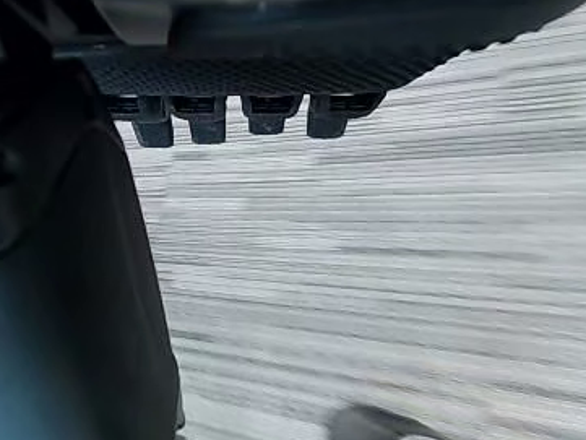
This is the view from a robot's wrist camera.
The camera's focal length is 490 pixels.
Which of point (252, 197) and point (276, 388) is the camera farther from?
point (252, 197)

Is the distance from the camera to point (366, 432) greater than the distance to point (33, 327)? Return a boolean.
true

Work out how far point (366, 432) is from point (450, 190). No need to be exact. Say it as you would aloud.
twenty-nine centimetres

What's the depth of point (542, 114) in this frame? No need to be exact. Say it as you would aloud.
fifty-nine centimetres

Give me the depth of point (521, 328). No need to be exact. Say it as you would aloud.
fifty-three centimetres

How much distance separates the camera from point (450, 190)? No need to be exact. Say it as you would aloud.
sixty centimetres

